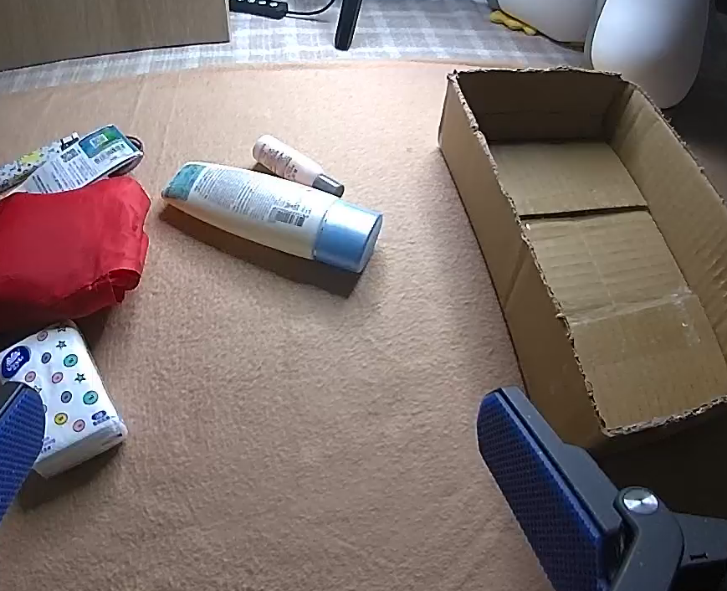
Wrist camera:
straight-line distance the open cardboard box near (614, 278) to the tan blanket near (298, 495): 9.6 inches
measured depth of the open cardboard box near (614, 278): 12.8 inches
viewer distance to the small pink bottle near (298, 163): 13.3 inches
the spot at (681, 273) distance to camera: 13.0 inches
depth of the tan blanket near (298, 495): 9.5 inches
